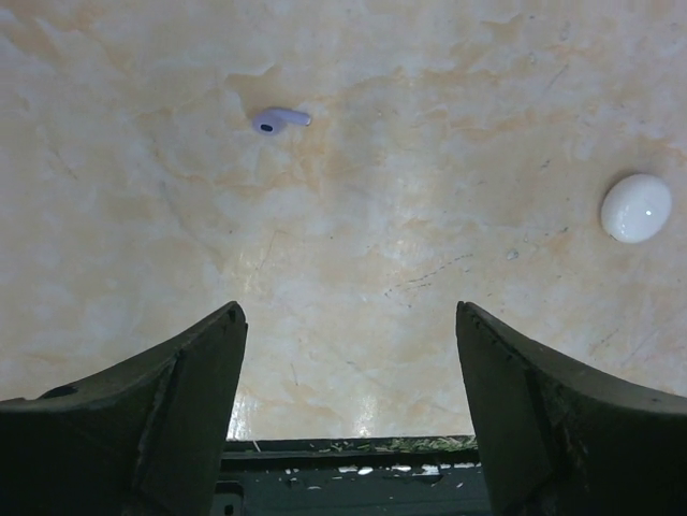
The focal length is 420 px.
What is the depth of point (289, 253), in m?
0.270
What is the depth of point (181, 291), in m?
0.264
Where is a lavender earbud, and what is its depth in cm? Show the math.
Position in the image: (271, 120)
Endpoints: (252, 121), (310, 121)
Apparent size = 310 - 252 = 58 px
True size ≈ 3.3 cm
Depth = focal length · true size / apparent size = 420 · 3.3 / 58 = 23.9 cm
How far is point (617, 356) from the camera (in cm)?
36.2
